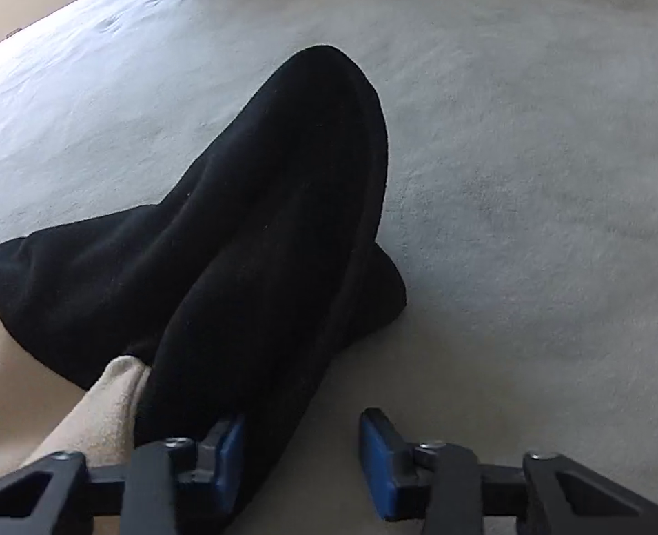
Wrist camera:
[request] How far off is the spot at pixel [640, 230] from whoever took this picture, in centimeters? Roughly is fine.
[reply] I'd say 18 centimeters.
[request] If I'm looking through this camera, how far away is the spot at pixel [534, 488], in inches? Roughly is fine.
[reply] Looks like 3 inches.
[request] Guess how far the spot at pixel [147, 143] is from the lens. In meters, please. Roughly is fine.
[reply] That's 0.32 meters.
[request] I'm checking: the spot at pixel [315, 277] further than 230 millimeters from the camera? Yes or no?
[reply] No.
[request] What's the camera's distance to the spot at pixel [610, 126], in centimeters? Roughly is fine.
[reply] It's 22 centimeters away.
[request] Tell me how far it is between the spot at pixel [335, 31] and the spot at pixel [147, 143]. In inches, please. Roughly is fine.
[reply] About 7 inches, straight-line.
